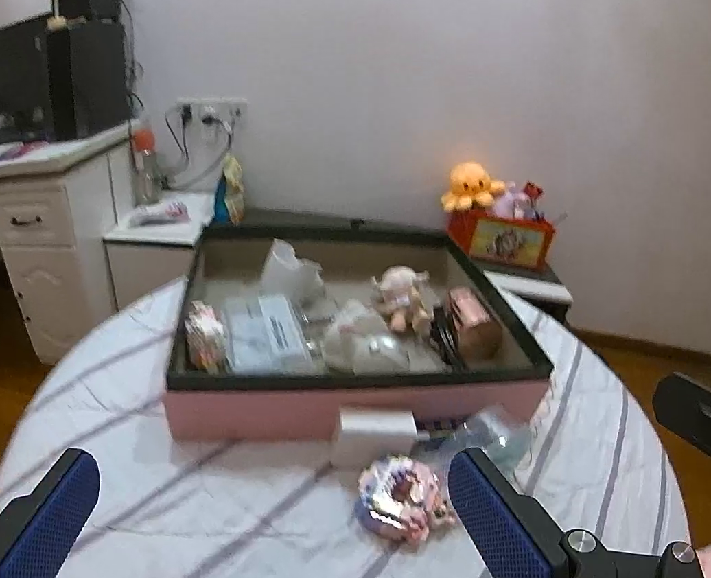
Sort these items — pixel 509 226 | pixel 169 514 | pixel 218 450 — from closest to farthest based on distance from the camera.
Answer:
1. pixel 169 514
2. pixel 218 450
3. pixel 509 226

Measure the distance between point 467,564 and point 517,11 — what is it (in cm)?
152.2

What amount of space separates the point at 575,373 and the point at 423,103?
45.36 inches

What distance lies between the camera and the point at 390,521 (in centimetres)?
21.4

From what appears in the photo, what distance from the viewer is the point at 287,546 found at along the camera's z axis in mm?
203

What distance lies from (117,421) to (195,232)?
0.994 metres

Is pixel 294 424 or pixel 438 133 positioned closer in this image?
pixel 294 424

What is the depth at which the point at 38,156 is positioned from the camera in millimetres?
841

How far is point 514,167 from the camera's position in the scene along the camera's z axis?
4.632ft

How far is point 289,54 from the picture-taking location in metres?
1.212

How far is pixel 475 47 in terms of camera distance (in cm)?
120.6

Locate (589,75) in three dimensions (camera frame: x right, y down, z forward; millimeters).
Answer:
(887, -775, 1227)

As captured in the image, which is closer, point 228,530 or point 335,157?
point 228,530

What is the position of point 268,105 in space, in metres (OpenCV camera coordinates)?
(-0.262, -0.615, 1.294)

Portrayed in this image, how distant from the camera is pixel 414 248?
48.1 cm

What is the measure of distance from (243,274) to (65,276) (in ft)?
2.876

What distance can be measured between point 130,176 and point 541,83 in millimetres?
1438

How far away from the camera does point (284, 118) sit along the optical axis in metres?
1.317

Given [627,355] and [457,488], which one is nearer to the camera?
[457,488]

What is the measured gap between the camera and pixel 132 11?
1.071 m

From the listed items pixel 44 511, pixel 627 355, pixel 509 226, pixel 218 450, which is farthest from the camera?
pixel 627 355

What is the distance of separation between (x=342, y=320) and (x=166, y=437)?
0.506 ft

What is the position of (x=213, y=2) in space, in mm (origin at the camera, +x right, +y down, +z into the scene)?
(-400, -954, 1097)
